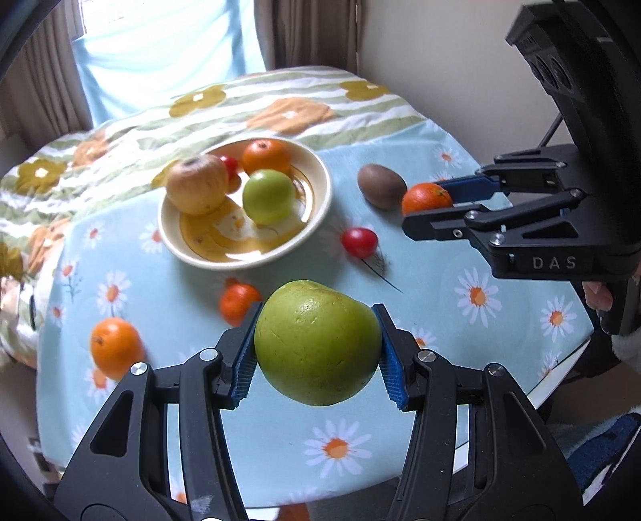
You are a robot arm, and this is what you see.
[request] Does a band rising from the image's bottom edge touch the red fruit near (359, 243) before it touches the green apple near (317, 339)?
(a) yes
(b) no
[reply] b
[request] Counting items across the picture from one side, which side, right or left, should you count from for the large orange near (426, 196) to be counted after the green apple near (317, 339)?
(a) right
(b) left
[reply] b
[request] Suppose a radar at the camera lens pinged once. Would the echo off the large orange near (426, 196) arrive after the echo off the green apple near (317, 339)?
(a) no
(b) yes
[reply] b
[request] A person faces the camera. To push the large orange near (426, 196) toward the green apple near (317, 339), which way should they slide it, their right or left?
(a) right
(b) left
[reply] a
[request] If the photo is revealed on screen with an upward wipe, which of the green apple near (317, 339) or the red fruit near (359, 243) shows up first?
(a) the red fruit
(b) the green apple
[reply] b
